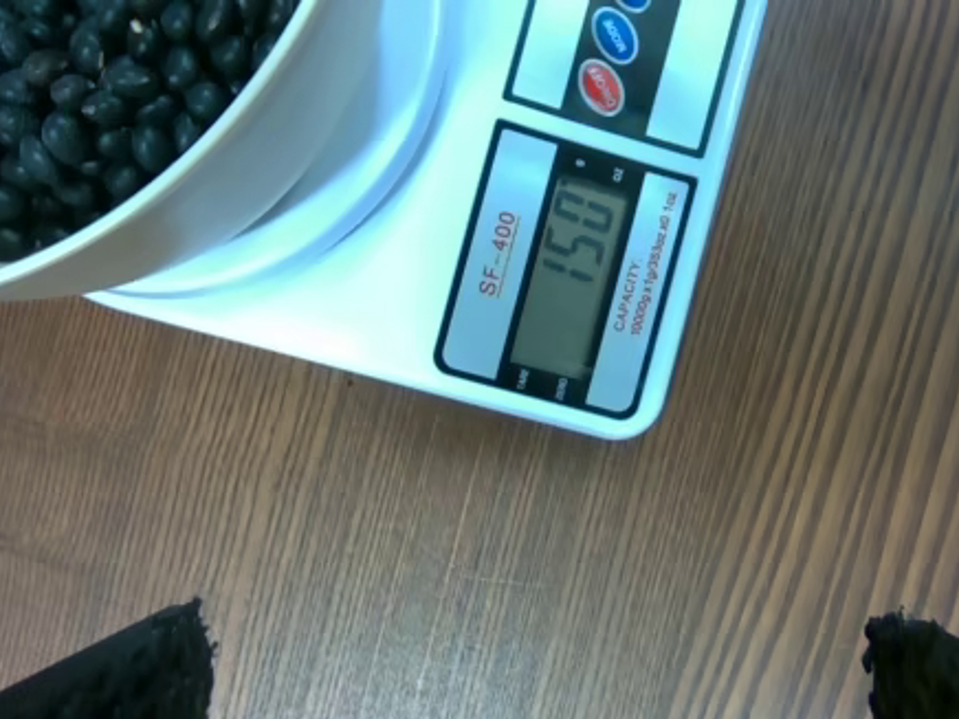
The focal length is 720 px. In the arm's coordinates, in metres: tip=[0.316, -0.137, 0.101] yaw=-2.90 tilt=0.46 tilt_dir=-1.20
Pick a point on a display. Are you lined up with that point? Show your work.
Display: pixel (579, 251)
Where the gripper would land: (579, 515)
Gap right in the image ≈ -0.001 m
Gap up in the image ≈ 0.072 m
Image right, in the arm's axes = (cos(yaw), sin(yaw)) = (cos(-2.90), sin(-2.90)) = (-0.971, -0.239)
Image up, in the arm's axes = (-sin(yaw), cos(yaw)) = (0.239, -0.971)
Move = gap right * image right + gap up * image up = -0.001 * (-0.971, -0.239) + 0.072 * (0.239, -0.971) = (0.018, -0.070) m
Goal = tip + move = (0.316, -0.137) + (0.018, -0.070) = (0.334, -0.207) m
Length of the move = sqrt(0.018^2 + (-0.070)^2) = 0.072 m
Lined up (within 0.02 m)? 0.072 >= 0.02, so no
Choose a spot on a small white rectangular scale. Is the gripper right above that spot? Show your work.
Small white rectangular scale: pixel (500, 295)
Where the gripper would land: (579, 515)
Gap right in the image ≈ -0.021 m
Gap up in the image ≈ 0.061 m
Image right, in the arm's axes = (cos(yaw), sin(yaw)) = (cos(-2.90), sin(-2.90)) = (-0.971, -0.239)
Image up, in the arm's axes = (-sin(yaw), cos(yaw)) = (0.239, -0.971)
Move = gap right * image right + gap up * image up = -0.021 * (-0.971, -0.239) + 0.061 * (0.239, -0.971) = (0.035, -0.054) m
Goal = tip + move = (0.316, -0.137) + (0.035, -0.054) = (0.351, -0.191) m
Length of the move = sqrt(0.035^2 + (-0.054)^2) = 0.064 m
Lined up (within 0.02 m)? 0.064 >= 0.02, so no
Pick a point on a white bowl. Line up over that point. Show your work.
White bowl: pixel (232, 177)
Where the gripper would land: (579, 515)
Gap right in the image ≈ -0.054 m
Gap up in the image ≈ 0.069 m
Image right, in the arm's axes = (cos(yaw), sin(yaw)) = (cos(-2.90), sin(-2.90)) = (-0.971, -0.239)
Image up, in the arm's axes = (-sin(yaw), cos(yaw)) = (0.239, -0.971)
Move = gap right * image right + gap up * image up = -0.054 * (-0.971, -0.239) + 0.069 * (0.239, -0.971) = (0.069, -0.054) m
Goal = tip + move = (0.316, -0.137) + (0.069, -0.054) = (0.385, -0.191) m
Length of the move = sqrt(0.069^2 + (-0.054)^2) = 0.088 m
Lined up already (within 0.02 m)? 0.088 >= 0.02, so no
